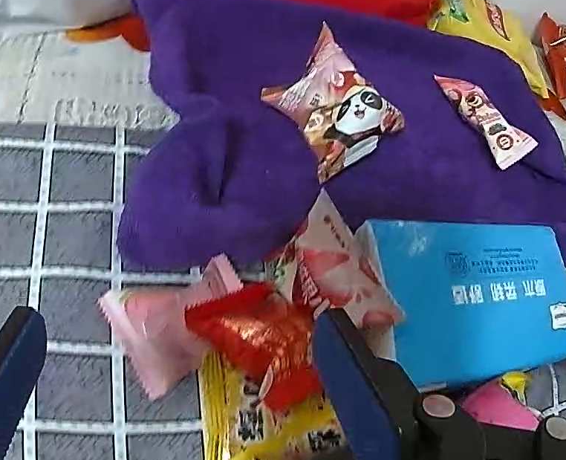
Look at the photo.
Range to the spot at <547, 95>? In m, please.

0.463

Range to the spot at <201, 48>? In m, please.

0.300

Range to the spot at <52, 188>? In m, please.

0.231

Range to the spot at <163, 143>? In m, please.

0.225

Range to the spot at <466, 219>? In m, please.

0.322

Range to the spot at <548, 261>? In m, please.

0.252

